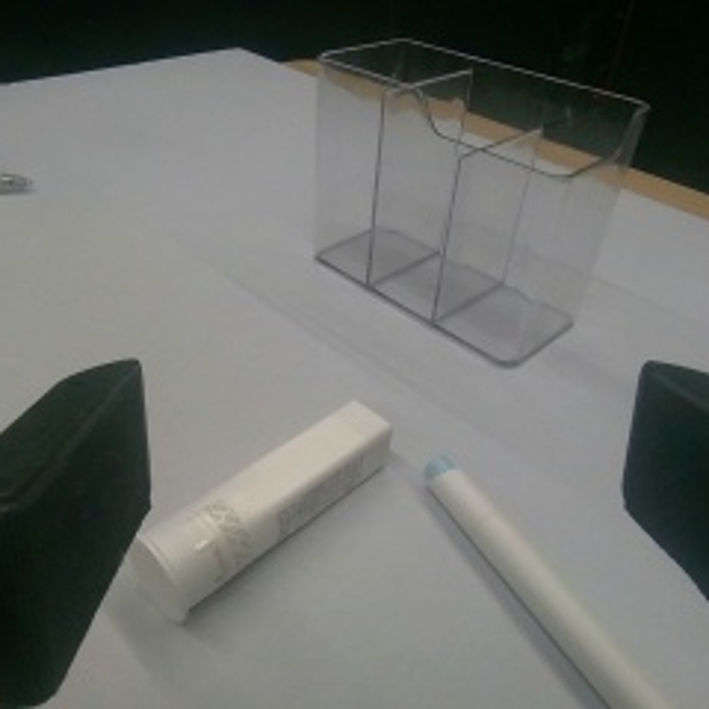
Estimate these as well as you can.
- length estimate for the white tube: 9 centimeters
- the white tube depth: 18 centimeters
